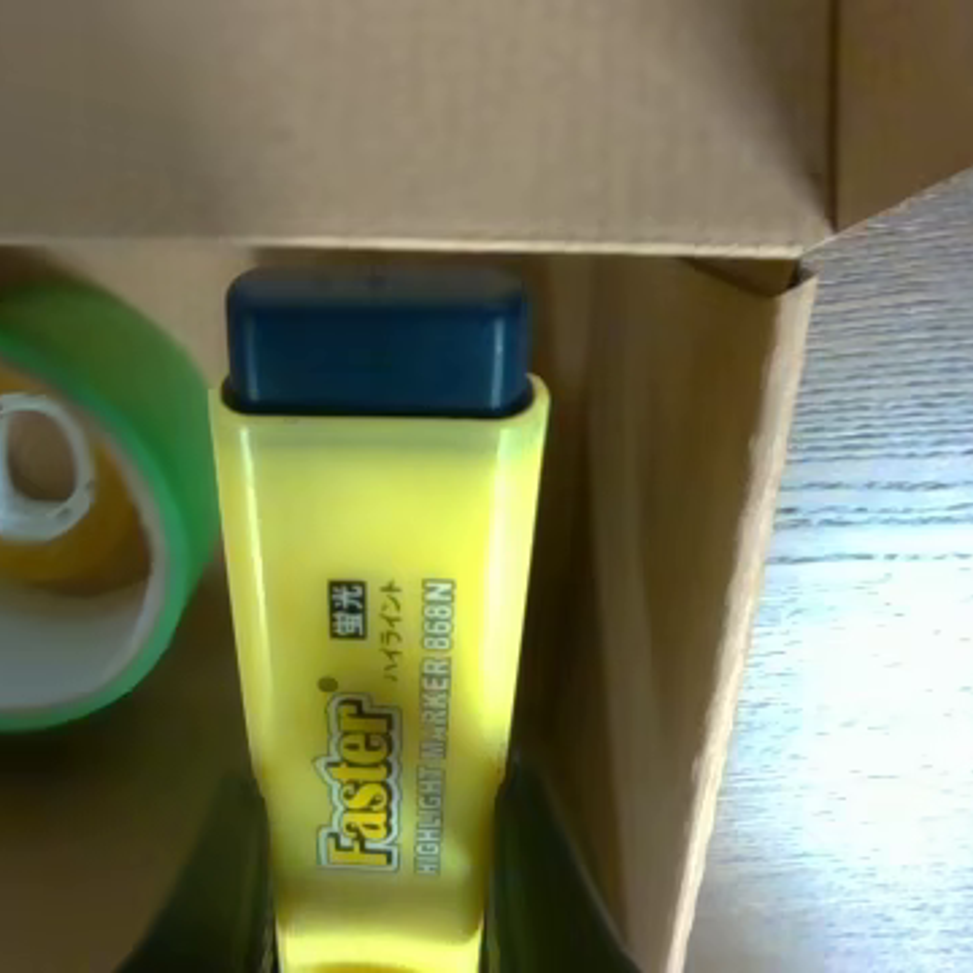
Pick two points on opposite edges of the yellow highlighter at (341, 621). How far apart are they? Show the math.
Actual size ≈ 2.5 cm
Edge pixels: (236, 621), (520, 621)
Apparent size = 520 - 236 = 284 px
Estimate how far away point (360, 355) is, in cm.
6.8
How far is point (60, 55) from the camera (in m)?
0.102
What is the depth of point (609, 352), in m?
0.186
